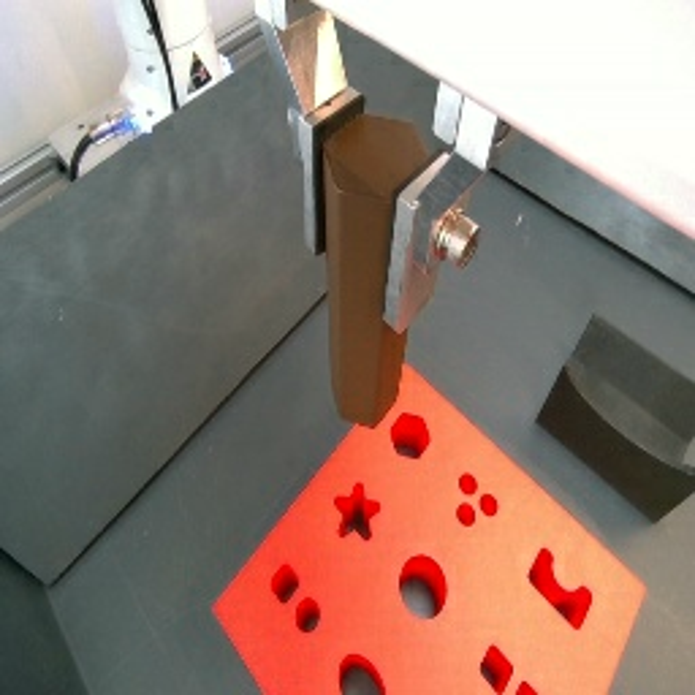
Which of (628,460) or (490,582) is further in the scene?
(628,460)

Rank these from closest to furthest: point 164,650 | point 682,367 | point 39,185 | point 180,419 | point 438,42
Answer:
point 438,42 → point 164,650 → point 180,419 → point 682,367 → point 39,185

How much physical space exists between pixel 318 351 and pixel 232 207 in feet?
0.48

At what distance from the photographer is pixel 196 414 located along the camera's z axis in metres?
0.43

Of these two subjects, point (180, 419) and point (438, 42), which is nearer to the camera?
point (438, 42)

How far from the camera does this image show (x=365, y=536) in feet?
1.23

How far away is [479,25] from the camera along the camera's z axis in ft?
0.24

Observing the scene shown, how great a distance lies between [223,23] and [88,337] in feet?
2.09

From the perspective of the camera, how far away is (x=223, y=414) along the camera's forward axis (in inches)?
17.57

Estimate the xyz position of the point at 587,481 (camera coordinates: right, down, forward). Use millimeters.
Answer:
(235, 93, 398)

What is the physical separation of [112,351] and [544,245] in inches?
19.80

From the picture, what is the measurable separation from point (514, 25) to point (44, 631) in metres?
0.43

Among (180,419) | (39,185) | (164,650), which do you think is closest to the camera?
(164,650)

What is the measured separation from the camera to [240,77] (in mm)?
446

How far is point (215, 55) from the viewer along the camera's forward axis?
0.54 m

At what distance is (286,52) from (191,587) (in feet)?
1.15

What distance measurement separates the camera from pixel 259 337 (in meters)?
0.47

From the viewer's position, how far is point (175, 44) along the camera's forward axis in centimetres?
49.7

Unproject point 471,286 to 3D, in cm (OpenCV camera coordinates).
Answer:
(15.9, -5.8, 51.2)

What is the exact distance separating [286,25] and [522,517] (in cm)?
31.9

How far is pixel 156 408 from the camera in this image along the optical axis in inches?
16.16

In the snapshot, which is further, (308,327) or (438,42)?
(308,327)

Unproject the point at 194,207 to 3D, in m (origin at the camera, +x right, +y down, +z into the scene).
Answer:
(-0.146, -0.107, 0.425)
